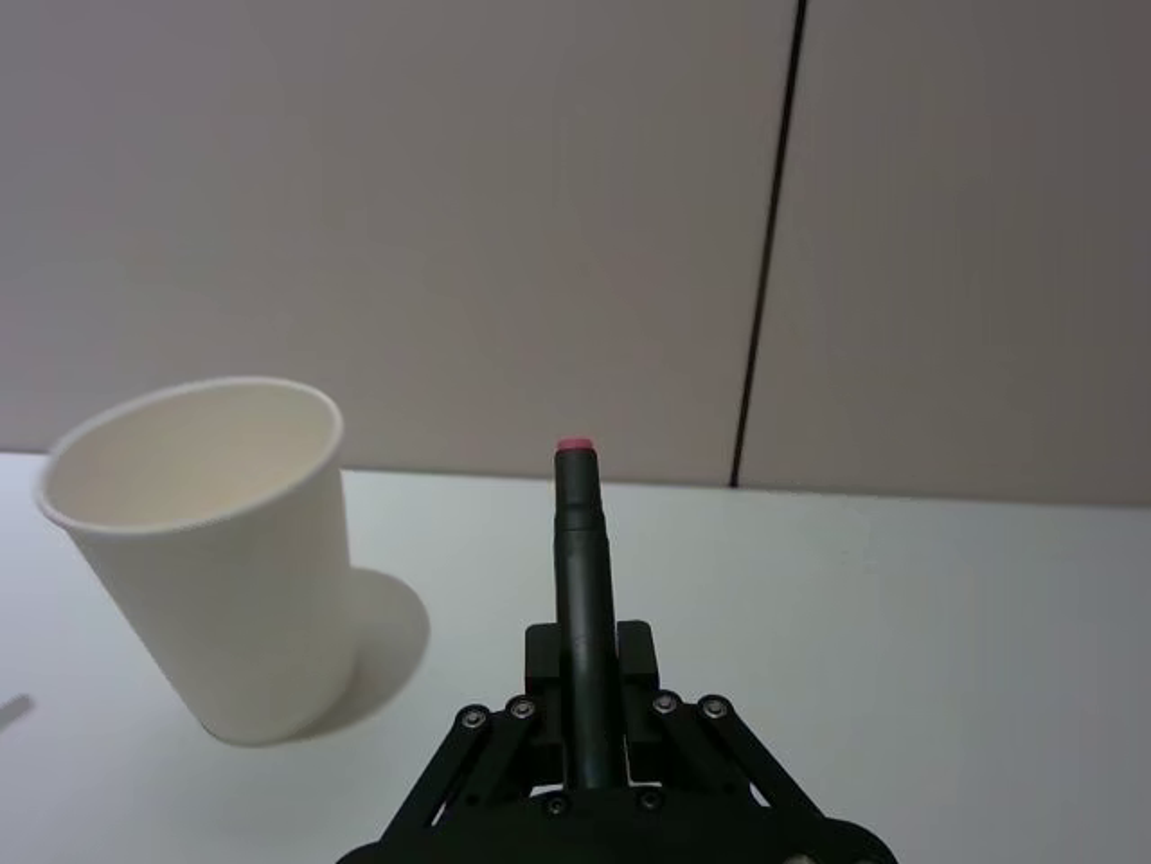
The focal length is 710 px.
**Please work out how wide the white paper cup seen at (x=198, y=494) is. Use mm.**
81 millimetres

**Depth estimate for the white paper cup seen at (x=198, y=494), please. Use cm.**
26.7 centimetres

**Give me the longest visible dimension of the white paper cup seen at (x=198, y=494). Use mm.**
129 millimetres

